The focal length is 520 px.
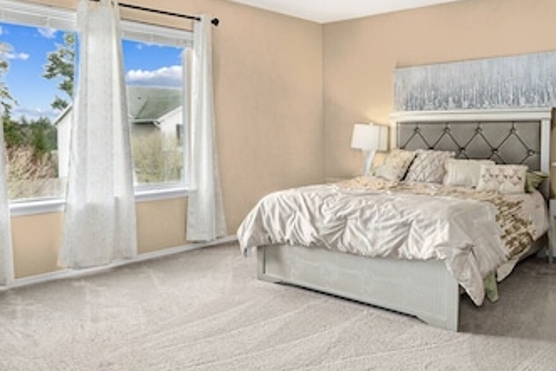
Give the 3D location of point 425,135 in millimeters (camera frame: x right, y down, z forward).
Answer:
(1649, -563, 5598)

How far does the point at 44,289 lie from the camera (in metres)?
4.31

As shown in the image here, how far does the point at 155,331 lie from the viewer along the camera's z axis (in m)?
3.37

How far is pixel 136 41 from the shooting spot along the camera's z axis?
5.00 meters

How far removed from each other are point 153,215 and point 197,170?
24.0 inches

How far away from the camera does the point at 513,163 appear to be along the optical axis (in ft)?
16.0

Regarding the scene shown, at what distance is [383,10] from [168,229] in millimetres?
3433

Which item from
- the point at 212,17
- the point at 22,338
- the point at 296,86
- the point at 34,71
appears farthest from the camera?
the point at 296,86

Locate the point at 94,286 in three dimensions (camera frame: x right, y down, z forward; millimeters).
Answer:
(-1409, 771, 4346)

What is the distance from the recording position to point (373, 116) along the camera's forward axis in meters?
6.19

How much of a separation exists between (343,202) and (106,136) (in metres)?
2.19

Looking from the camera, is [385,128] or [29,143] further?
[385,128]

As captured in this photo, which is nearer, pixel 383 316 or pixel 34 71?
pixel 383 316

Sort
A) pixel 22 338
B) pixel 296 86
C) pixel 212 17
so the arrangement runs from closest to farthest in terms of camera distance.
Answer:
pixel 22 338, pixel 212 17, pixel 296 86

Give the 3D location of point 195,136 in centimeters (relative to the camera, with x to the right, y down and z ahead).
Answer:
(-81, -51, 535)

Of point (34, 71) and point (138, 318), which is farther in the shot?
point (34, 71)

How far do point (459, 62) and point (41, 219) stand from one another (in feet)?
13.8

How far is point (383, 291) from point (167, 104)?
9.85 ft

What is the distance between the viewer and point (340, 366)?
9.14 ft

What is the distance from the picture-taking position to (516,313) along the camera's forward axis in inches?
133

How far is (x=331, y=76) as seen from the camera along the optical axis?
6593 millimetres

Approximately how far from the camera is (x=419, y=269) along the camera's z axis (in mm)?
3286

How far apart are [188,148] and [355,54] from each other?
242 centimetres
